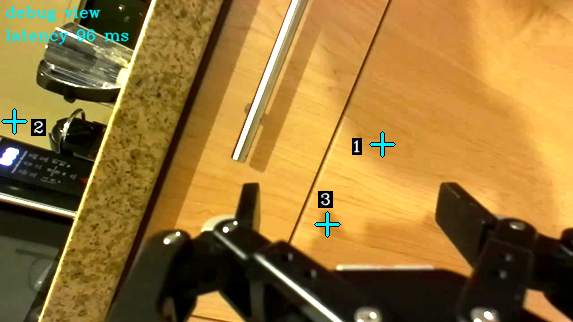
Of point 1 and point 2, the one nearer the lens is point 1.
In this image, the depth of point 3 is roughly 31.0 cm.
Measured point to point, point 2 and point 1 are 456.0 cm apart.
